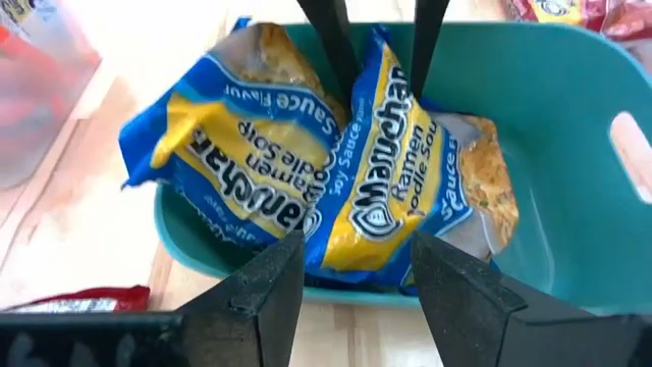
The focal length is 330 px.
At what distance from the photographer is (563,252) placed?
0.588ft

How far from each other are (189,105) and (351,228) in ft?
0.25

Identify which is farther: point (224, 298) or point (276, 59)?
point (276, 59)

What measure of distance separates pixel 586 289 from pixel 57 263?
29.6 centimetres

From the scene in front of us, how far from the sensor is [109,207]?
0.22 m

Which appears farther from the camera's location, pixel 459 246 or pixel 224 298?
pixel 459 246

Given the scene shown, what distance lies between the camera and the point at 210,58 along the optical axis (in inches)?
5.07

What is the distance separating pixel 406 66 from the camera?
0.17m

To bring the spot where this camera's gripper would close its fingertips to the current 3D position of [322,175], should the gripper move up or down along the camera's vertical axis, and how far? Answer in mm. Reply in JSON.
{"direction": "up", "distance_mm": 24}

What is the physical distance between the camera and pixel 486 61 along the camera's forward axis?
0.18 meters

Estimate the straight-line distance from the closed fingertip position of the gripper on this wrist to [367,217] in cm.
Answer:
2.4

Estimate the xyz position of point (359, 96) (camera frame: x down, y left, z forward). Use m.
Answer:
(-0.043, -0.014, 0.158)

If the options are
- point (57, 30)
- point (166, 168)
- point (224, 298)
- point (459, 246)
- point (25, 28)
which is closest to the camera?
point (224, 298)

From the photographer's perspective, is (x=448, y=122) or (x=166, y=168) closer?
(x=166, y=168)

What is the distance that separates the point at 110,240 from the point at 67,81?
160mm

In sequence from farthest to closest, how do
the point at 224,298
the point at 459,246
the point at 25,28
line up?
the point at 25,28 > the point at 459,246 > the point at 224,298

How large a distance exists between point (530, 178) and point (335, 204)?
14.3 cm

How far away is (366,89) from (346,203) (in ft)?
0.19

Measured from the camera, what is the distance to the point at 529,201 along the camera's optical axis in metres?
0.20

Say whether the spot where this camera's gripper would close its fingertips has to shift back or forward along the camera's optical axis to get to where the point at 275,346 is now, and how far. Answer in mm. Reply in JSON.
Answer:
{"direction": "back", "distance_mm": 39}

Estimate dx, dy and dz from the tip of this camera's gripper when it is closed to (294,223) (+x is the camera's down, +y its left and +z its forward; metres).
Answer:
(-0.003, 0.025, 0.037)

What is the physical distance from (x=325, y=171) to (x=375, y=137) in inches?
1.08

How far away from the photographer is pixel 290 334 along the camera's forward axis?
0.09 meters

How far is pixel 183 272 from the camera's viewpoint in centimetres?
19.2

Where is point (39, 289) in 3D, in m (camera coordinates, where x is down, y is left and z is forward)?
(0.060, 0.171, 0.192)

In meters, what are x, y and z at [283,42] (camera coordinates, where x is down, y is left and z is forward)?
(-0.068, 0.021, 0.155)

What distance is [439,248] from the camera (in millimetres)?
90
